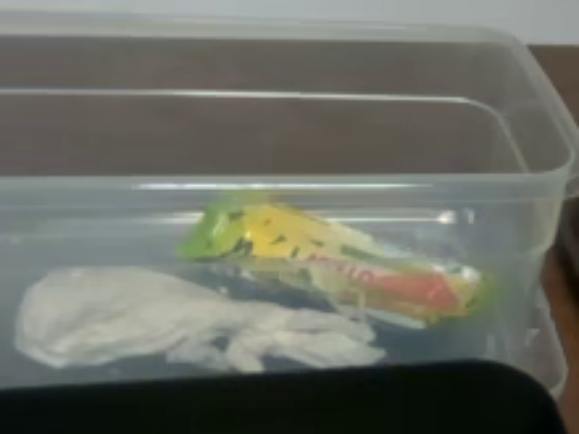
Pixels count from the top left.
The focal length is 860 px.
Of the spot at 393,269 and the spot at 75,101, which has the smaller depth? spot at 393,269
Please tell me the depth of the spot at 369,340 as seen from the camera. [mm] A rough figure will do. 310
Estimate depth: the spot at 193,324. [mm] A rough figure will do. 320
The spot at 369,340 is how far from the spot at 109,303, in mm? A rough figure will do. 91
What depth does the camera see the spot at 493,288 at, in mm? A rough figure will do. 289
What distance separates the spot at 109,303 from the camera, in mm? A rough figure will do. 315
How far does the camera sit from the spot at 361,188, in mm? A rough figure will do. 259
